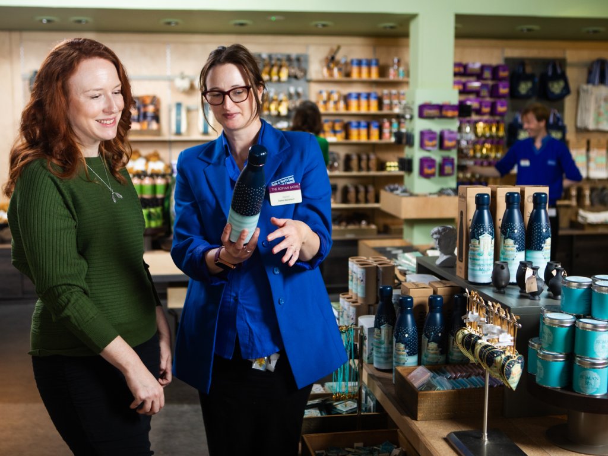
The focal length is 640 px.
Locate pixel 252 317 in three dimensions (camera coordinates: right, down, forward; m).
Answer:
(-0.14, 0.24, 1.71)

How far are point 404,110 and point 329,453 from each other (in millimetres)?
4968

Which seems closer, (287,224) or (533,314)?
(287,224)

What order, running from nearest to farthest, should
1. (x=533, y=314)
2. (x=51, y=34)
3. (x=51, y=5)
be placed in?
(x=533, y=314) → (x=51, y=5) → (x=51, y=34)

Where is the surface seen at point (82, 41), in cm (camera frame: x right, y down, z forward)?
(-55, -46, 159)

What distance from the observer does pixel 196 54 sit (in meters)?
7.65

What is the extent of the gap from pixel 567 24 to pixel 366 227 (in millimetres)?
3187

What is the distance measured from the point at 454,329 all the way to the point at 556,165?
4.22 metres

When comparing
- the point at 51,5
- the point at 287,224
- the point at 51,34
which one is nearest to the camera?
the point at 287,224

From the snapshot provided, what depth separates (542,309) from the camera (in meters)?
1.85

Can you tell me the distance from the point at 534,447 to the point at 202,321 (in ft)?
3.27

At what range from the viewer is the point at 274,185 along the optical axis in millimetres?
1692

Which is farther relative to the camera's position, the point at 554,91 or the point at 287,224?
the point at 554,91

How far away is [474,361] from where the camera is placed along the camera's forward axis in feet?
6.10

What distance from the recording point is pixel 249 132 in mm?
1771

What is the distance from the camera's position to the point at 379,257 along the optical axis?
11.0ft

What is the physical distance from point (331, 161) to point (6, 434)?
16.5 ft

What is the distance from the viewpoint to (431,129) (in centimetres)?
670

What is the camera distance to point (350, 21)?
6.86m

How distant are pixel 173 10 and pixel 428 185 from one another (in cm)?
314

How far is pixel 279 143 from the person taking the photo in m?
1.79

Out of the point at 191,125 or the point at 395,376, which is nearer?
the point at 395,376

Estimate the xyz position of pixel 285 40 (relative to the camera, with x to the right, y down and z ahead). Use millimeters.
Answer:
(-224, -2247, 7715)
